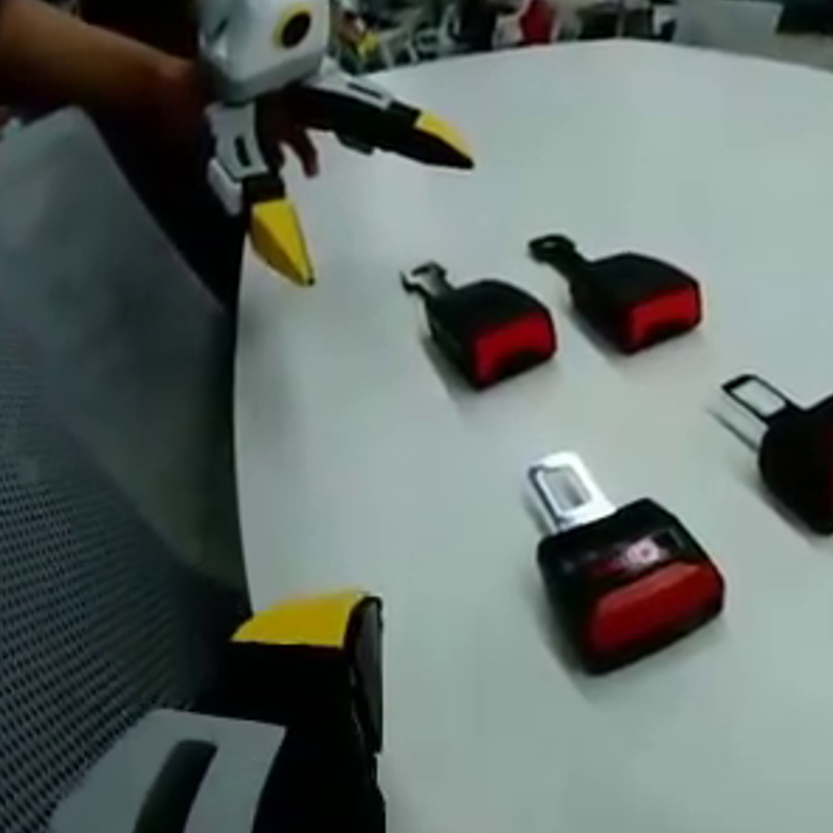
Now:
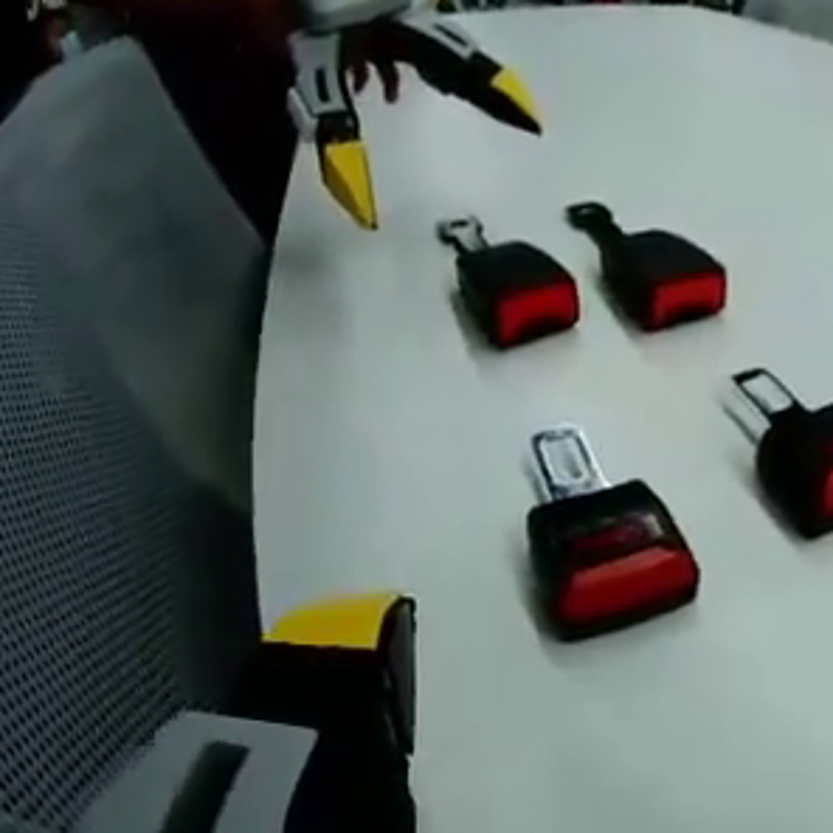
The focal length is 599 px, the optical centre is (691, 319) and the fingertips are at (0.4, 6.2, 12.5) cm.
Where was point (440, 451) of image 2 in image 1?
[433, 496]
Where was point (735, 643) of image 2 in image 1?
[764, 646]
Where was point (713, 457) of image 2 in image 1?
[713, 466]
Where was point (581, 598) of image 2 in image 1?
[607, 625]
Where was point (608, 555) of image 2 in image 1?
[628, 577]
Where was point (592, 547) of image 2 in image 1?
[609, 572]
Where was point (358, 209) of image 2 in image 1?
[293, 266]
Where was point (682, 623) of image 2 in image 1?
[712, 636]
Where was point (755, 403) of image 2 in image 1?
[748, 409]
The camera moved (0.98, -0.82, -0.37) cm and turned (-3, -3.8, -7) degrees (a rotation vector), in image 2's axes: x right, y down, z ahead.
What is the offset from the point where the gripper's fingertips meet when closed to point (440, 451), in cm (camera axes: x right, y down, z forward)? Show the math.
In image 1: (433, 496)
Lens distortion: too large to triangulate
Depth ≈ 24.1 cm
Right of the camera ≈ -11.0 cm
Down from the camera ≈ 5.8 cm
From the fingertips = (right, down, depth) − fingertips = (-11.0, 5.8, 24.1) − (0.4, 6.2, 12.5) = (-11.4, -0.4, 11.6) cm
If I closed now, would that point be between the fingertips? no
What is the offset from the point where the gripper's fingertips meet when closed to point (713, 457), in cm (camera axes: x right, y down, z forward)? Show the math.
In image 1: (713, 466)
Lens distortion: small
Corrected for the turn = (713, 466) rotated by (3, 3.8, 7) degrees = (736, 438)
Disparity in x = 736 − 713 = 23 px
Pixels from centre = 736 − 691 = 45 px
Depth = (focal length × move right − pixels from centre × move ahead) ÷ disparity = (599 × 0.98 − 45 × (-0.37)) ÷ 23 = (587.02 − (-16.65)) ÷ 23 = 603.67 ÷ 23 = 26.2 cm
Right of the camera = (x − centre x) × depth ÷ focal length = (713 − 691) × 26.2 ÷ 599 = 1.0 cm
Down from the camera = (y − centre y) × depth ÷ focal length = (457 − 319) × 26.2 ÷ 599 = 6.0 cm
From the fingertips = (right, down, depth) − fingertips = (1.0, 6.0, 26.2) − (0.4, 6.2, 12.5) = (0.6, -0.2, 13.7) cm
If I closed now, would that point be between the fingertips? no
